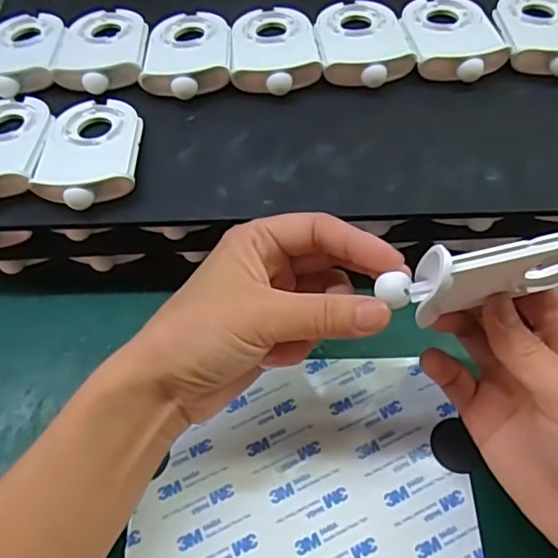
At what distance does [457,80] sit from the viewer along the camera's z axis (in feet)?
1.18

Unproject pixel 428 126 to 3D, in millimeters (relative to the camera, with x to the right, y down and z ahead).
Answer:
(93, -94, 347)

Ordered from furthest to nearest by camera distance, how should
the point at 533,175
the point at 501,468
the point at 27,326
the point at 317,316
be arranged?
the point at 27,326, the point at 533,175, the point at 501,468, the point at 317,316

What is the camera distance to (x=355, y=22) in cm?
39.5

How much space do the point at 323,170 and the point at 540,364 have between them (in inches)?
6.47

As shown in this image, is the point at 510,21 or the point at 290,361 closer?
the point at 290,361

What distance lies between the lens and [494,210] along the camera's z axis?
0.31m

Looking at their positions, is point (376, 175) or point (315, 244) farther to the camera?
point (376, 175)

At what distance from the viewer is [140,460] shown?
248 millimetres

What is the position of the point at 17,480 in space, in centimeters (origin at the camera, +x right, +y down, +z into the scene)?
(-11.0, 8.5, 23.6)

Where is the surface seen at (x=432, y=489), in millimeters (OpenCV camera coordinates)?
(79, 109, 289)

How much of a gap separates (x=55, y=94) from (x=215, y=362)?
251 mm

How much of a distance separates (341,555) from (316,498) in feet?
0.10

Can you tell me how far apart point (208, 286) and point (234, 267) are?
0.01 m

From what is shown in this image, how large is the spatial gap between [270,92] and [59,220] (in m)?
0.15

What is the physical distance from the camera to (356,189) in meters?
0.32

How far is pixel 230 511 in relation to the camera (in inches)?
11.36

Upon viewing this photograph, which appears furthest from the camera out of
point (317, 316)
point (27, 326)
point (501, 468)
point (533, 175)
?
point (27, 326)

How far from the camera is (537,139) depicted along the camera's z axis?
336mm

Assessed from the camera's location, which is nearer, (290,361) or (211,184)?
(290,361)

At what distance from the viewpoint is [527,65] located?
0.36m

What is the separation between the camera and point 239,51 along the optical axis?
0.38 metres

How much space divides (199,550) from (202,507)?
20 millimetres
